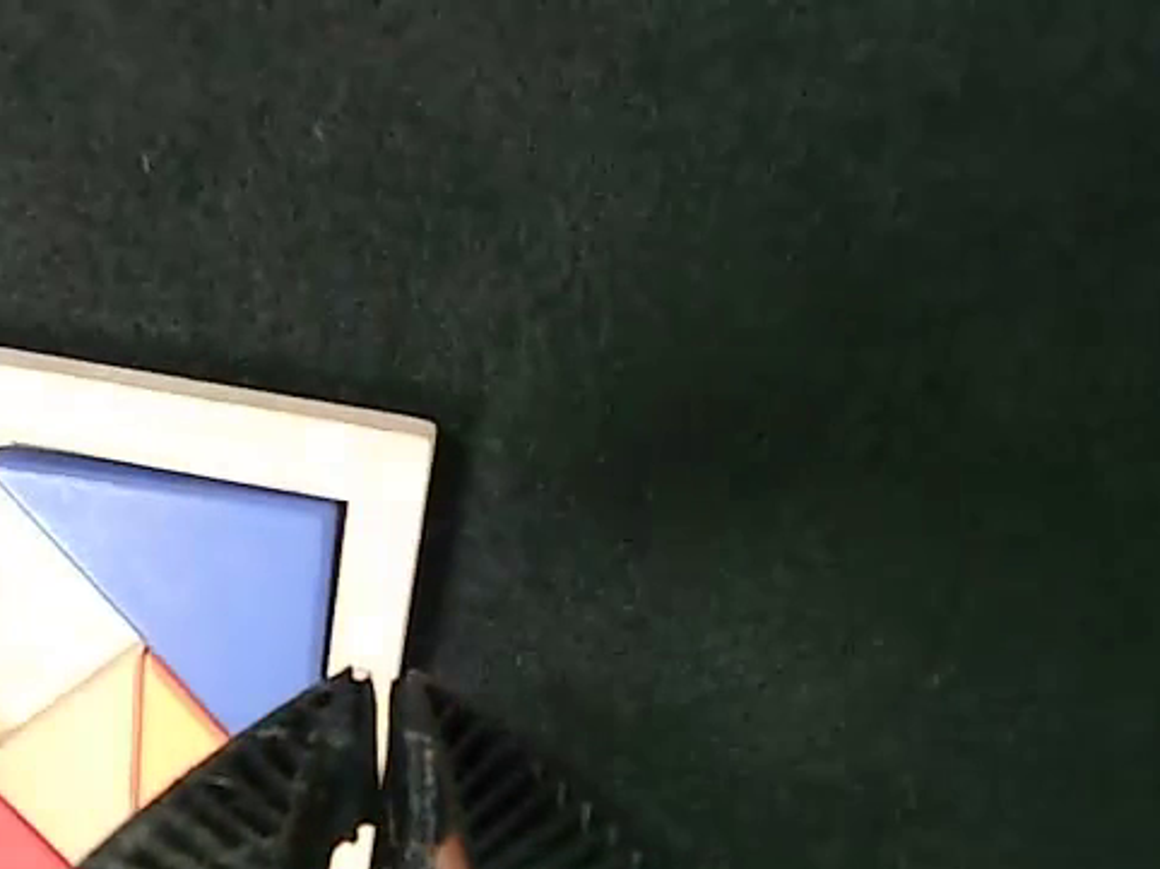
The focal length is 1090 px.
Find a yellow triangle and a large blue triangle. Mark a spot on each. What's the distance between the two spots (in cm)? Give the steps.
Yellow triangle: at (66, 769), depth ≈ 16.2 cm
Large blue triangle: at (215, 566), depth ≈ 15.0 cm
Offset across the image ≈ 3.8 cm
Depth offset = 16.2 - 15.0 = 1.2 cm
Distance = √(offset across the image² + depth offset²) = √(3.8² + 1.2²) = 4.0 cm
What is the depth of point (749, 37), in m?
0.13
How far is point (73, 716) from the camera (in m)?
0.16
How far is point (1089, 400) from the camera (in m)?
0.14
